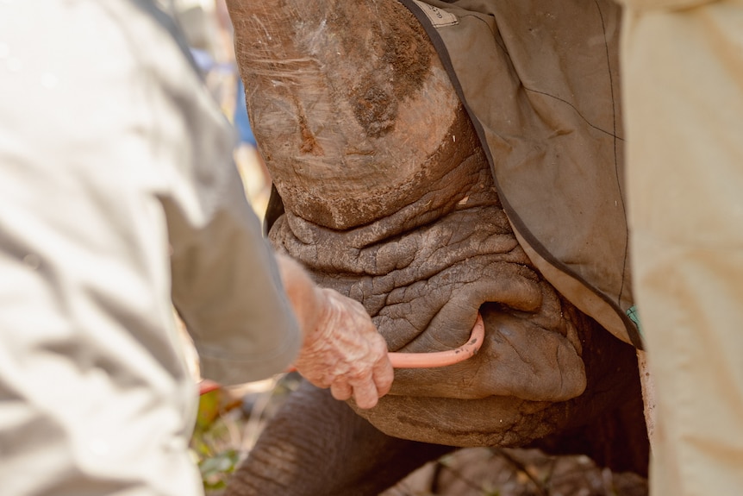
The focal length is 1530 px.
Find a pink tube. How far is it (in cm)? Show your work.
Location: (442, 354)
Endpoints: (393, 367), (483, 338)
Size in the image = sqrt((483 - 393)^2 + (367 - 338)^2) = 95 px
Actual size ≈ 8.5 cm
Depth = focal length * actual size / size in the image = 1530 * 8.5 / 95 = 136.9 cm
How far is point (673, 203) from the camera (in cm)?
102.6
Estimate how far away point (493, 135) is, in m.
1.43
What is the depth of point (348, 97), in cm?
139.6
